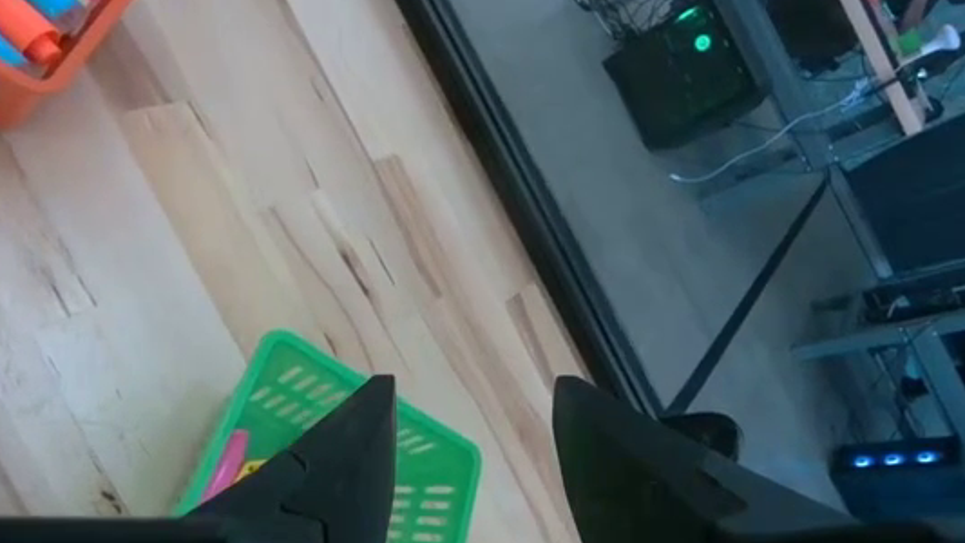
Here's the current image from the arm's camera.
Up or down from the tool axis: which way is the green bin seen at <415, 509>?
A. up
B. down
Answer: B. down
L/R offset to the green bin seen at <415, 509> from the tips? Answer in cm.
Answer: left by 1.3 centimeters
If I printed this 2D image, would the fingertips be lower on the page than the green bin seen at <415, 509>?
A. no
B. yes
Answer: A. no
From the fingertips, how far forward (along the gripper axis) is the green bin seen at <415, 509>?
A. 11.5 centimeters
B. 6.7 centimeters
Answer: A. 11.5 centimeters
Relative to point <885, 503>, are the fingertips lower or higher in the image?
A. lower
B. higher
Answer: B. higher
